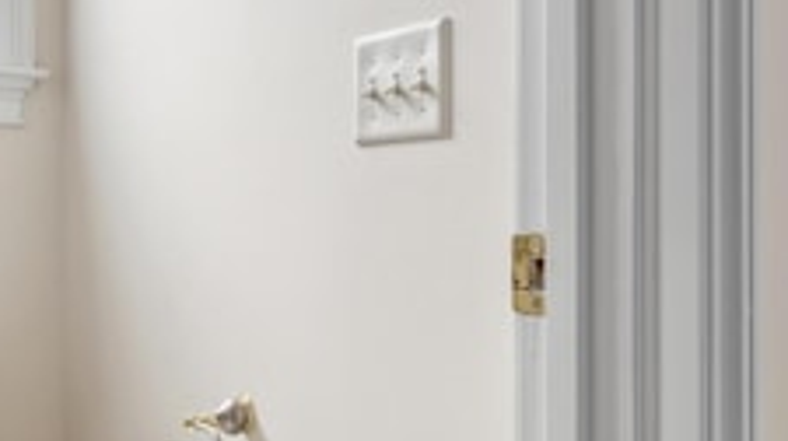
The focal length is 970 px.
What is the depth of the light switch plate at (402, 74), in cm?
104.1
